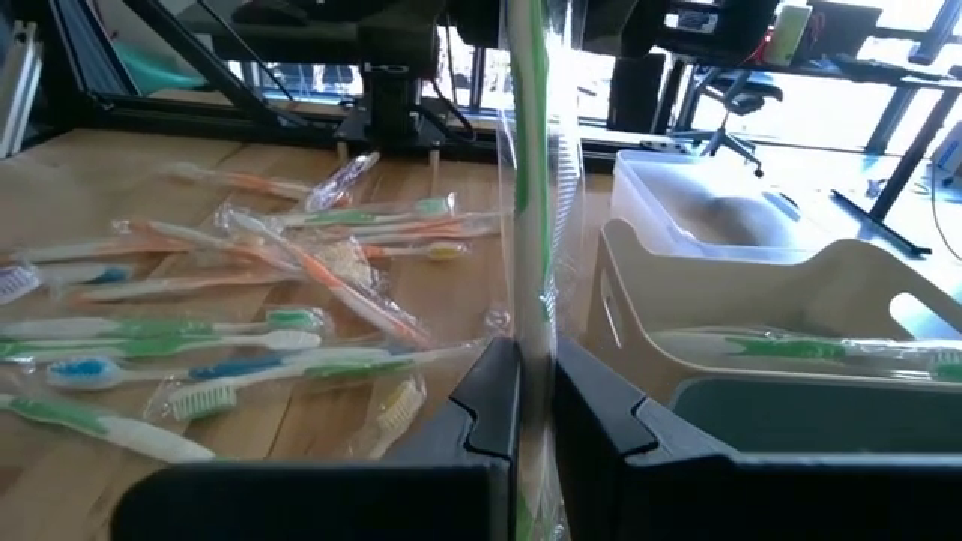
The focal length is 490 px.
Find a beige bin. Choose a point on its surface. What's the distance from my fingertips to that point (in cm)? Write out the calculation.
Where the fingertips would meet: at (538, 353), depth ~ 10.9 cm
Beige bin: at (827, 295), depth ~ 34.2 cm
Ahead = object depth - fingertip depth = 34.2 - 10.9 = 23.3 cm
Right of the fingertips ~ 22.7 cm
Down from the fingertips ~ -0.1 cm
Distance = sqrt(ahead**2 + right**2 + down**2) = sqrt(23.3**2 + 22.7**2 + (-0.1)**2) = 32.5 cm
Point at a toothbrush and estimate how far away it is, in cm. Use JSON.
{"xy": [131, 435], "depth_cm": 23.0}
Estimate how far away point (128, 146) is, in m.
0.527
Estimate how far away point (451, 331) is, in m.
0.325
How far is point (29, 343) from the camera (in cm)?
27.3
